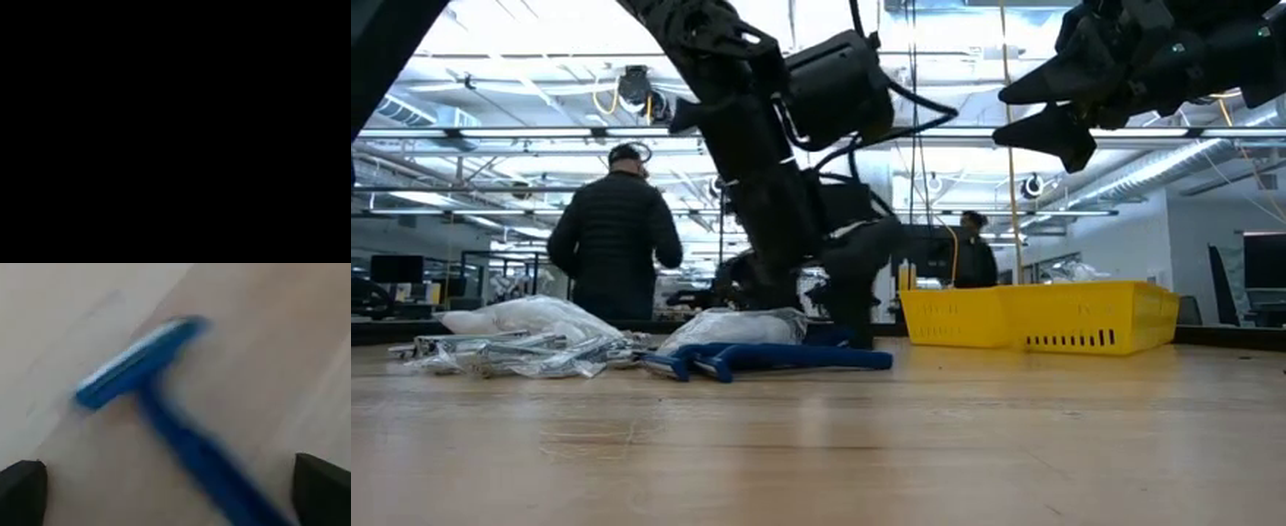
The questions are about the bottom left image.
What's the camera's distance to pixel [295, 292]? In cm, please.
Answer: 11 cm
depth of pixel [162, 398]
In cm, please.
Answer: 10 cm
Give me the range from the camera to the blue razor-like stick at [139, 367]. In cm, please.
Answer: 10 cm
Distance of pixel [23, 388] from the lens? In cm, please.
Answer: 10 cm
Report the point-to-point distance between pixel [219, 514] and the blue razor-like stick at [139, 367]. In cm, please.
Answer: 4 cm
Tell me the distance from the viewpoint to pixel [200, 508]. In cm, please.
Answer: 10 cm
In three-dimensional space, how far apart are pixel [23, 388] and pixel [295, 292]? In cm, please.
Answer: 7 cm
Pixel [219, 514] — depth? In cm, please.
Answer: 10 cm
